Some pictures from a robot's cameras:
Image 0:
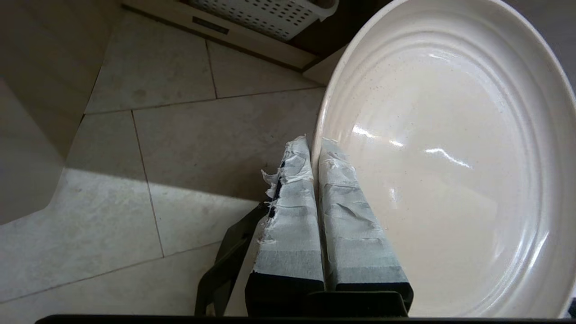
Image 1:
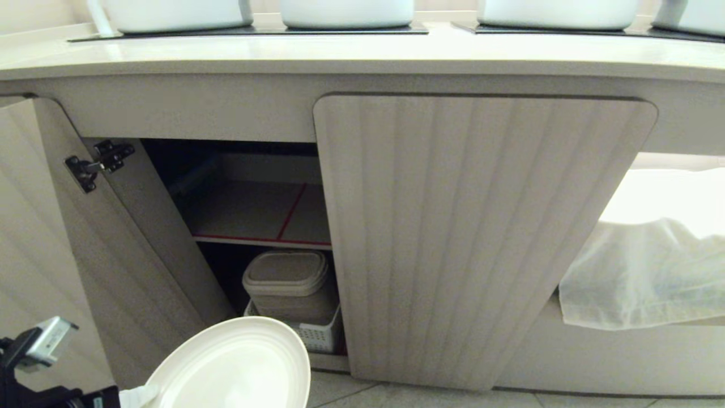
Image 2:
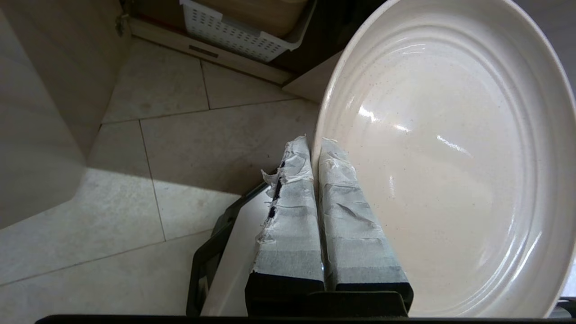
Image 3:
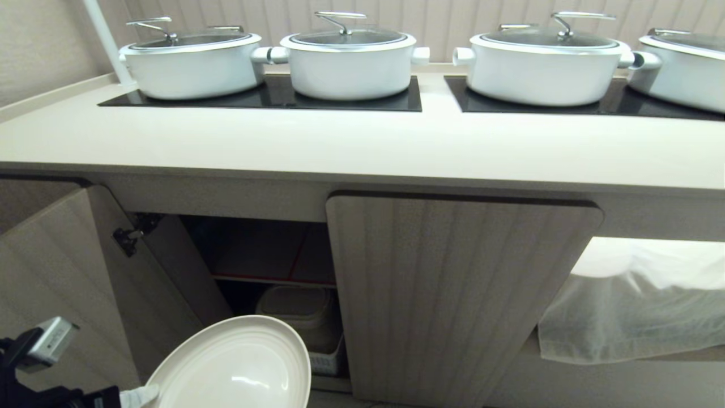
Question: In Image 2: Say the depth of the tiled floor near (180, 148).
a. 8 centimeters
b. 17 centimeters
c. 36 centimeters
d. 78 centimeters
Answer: d

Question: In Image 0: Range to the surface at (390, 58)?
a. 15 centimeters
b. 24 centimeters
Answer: a

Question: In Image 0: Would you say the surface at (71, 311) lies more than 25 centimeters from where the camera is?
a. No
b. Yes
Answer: b

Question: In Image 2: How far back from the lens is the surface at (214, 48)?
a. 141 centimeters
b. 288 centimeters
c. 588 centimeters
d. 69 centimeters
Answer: d

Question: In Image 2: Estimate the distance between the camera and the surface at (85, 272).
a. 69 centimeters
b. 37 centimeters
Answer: a

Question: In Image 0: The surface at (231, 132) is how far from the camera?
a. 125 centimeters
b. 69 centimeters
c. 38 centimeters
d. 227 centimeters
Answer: b

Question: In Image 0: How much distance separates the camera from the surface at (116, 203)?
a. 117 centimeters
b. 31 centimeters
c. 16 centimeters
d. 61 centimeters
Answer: d

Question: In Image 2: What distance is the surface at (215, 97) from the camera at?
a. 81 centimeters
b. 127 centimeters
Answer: a

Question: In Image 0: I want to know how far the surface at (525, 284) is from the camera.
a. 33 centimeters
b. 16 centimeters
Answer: b

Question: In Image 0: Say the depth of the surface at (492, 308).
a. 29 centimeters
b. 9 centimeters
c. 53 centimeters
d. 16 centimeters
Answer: d

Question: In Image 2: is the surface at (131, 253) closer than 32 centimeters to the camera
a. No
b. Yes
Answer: a

